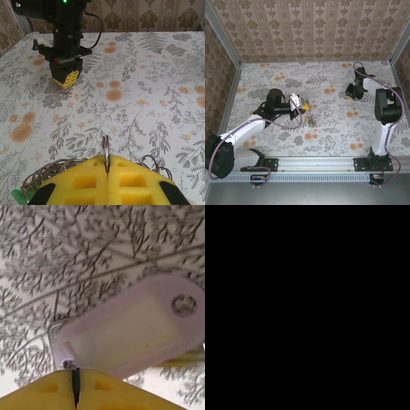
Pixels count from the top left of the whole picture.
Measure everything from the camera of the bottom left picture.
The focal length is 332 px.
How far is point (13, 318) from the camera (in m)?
0.11
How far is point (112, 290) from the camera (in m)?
0.09
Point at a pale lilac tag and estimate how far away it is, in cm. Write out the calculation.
Position in the image: (136, 327)
Edge pixels: (114, 297), (149, 367)
Size in the image = √((149 − 114)² + (367 − 297)²) = 78 px
Actual size ≈ 2.3 cm
Depth = focal length × actual size ÷ size in the image = 332 × 2.3 ÷ 78 = 9.8 cm
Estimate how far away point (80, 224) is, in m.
0.09
